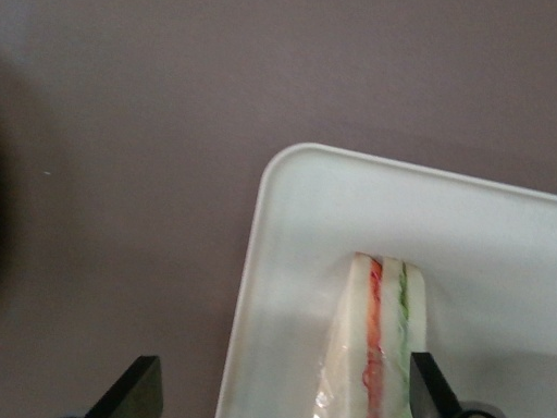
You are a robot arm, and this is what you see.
Relative to where the jaws point in the wrist view, the sandwich located at 378,372 is 2.0 in down.
The sandwich located at 378,372 is positioned to the gripper's right.
Measured along the approach axis, the fingertips are short of the sandwich located at 378,372 by 2.4 in.
